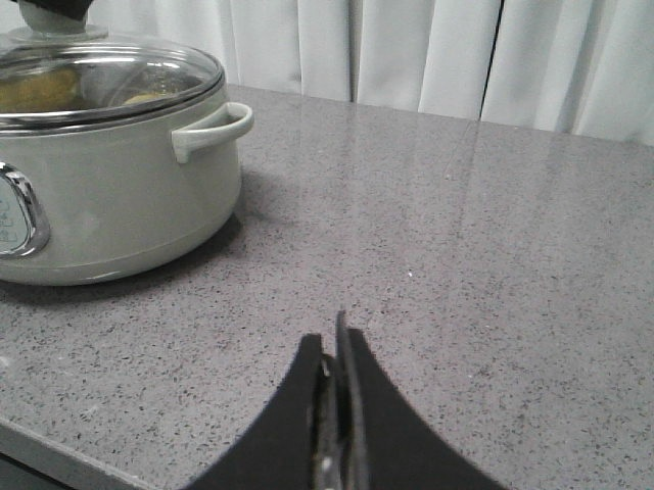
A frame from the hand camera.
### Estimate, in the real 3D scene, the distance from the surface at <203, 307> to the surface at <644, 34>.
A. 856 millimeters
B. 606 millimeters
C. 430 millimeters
B.

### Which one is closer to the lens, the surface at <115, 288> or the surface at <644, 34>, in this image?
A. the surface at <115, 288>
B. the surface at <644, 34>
A.

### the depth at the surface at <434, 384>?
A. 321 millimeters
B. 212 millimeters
A.

